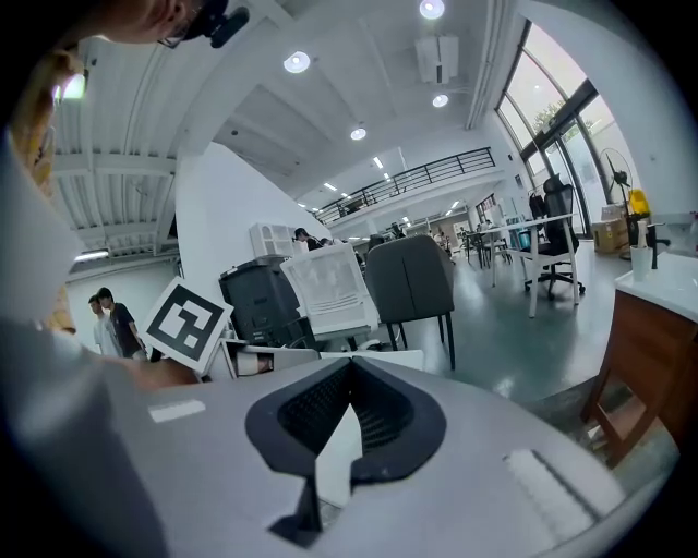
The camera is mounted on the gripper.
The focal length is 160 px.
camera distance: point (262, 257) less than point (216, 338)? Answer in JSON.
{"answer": false}

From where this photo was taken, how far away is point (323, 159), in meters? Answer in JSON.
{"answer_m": 4.81}

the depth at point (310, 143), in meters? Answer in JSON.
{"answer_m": 4.25}

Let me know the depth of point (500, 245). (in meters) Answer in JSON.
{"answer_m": 2.11}

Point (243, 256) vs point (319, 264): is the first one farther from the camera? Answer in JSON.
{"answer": true}

